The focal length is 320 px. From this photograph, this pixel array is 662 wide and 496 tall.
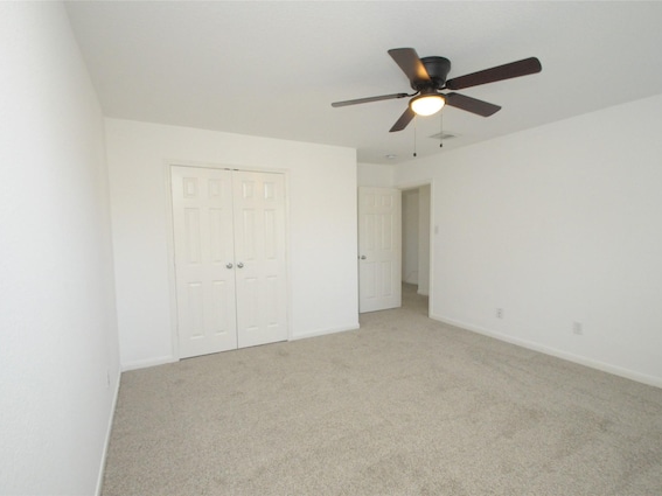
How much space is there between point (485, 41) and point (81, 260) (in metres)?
2.55

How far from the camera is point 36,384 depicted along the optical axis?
2.88 ft

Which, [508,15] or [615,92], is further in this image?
[615,92]

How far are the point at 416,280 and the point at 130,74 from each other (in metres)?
6.66

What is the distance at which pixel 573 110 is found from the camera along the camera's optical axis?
9.94 feet

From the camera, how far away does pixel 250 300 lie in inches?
147

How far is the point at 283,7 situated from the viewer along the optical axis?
1565 millimetres

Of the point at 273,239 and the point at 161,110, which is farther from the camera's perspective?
the point at 273,239

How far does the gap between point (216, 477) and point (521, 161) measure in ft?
13.5

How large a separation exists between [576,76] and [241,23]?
2361 mm

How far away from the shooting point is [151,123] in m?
3.10

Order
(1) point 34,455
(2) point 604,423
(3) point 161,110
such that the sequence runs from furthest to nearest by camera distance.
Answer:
(3) point 161,110
(2) point 604,423
(1) point 34,455

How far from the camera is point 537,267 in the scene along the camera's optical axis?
142 inches

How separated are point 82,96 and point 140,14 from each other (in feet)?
2.25

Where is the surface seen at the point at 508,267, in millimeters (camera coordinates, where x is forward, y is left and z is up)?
(3877, -2142, -239)

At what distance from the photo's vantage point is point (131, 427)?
2.22 metres

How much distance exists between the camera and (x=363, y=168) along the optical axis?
5.26 metres

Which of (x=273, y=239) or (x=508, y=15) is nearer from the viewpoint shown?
(x=508, y=15)

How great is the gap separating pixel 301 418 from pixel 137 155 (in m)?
2.85

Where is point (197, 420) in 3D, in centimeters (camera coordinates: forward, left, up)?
(231, 98, -128)

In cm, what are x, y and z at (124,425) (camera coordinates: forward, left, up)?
(224, 149, -127)

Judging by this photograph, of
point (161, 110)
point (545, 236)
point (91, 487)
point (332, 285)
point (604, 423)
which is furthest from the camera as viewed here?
point (332, 285)

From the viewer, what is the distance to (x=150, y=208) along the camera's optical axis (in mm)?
3150
